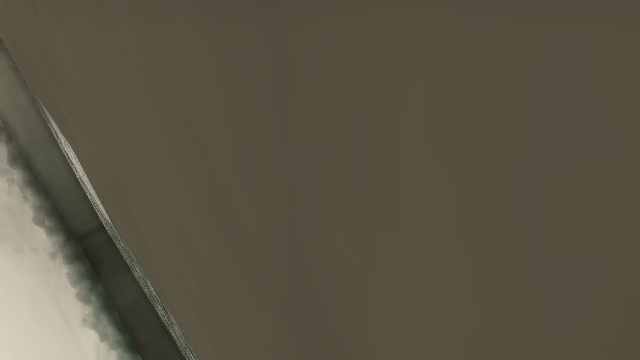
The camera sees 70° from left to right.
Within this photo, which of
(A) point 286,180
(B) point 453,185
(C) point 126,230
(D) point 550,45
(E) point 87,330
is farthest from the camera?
(C) point 126,230

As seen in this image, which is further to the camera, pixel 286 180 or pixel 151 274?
pixel 151 274

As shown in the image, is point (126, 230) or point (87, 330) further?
point (126, 230)

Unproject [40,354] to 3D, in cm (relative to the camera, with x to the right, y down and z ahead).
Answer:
(-35.0, 21.9, 57.8)

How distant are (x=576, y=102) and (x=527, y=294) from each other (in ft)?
0.179

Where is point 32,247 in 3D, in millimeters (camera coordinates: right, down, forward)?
(-638, 150, 1023)

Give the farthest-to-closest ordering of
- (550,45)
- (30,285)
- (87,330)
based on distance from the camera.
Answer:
(87,330), (30,285), (550,45)

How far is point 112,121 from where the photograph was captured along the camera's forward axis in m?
0.554

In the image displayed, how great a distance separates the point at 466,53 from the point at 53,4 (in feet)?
1.761

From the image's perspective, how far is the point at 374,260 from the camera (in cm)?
17.4

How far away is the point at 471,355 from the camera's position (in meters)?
0.151

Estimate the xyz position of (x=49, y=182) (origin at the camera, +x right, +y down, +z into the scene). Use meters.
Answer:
(-1.745, 0.016, 2.972)

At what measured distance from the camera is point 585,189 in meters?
0.089

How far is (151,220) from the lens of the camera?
0.718 metres

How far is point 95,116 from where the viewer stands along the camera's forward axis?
2.189 ft

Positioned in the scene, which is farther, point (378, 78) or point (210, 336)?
point (210, 336)

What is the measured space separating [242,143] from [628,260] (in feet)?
0.574

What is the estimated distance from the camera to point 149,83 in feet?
1.059

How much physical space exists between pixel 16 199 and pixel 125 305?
6.317 feet

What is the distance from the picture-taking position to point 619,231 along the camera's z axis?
0.087 meters

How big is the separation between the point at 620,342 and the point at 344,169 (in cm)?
9.1

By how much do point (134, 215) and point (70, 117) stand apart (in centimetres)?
32.9

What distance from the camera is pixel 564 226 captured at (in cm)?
9.7
